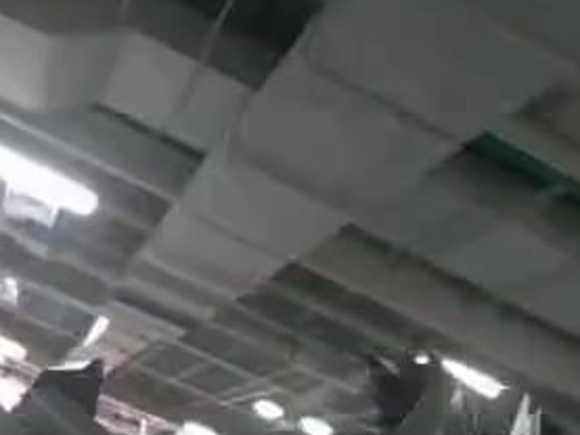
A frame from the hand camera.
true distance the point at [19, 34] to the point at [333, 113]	2.32 metres
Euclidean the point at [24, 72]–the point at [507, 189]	3.73 metres
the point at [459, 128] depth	3.91 metres
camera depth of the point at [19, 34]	4.71 metres
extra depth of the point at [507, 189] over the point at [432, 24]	1.94 metres
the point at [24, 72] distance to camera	5.14 metres
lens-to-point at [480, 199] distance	5.17 metres
